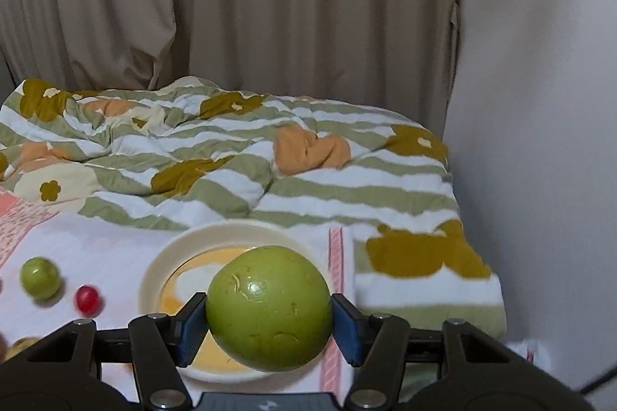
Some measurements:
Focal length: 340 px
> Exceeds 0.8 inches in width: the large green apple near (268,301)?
yes
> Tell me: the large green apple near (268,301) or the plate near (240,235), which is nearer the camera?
the large green apple
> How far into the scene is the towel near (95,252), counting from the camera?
around 16.2 inches
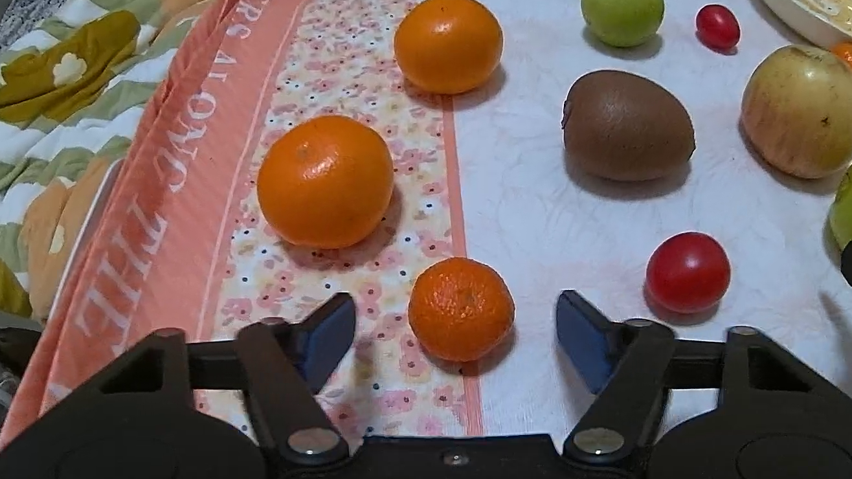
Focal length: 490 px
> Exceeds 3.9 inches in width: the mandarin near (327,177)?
no
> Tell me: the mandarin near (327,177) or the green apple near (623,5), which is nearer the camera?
the mandarin
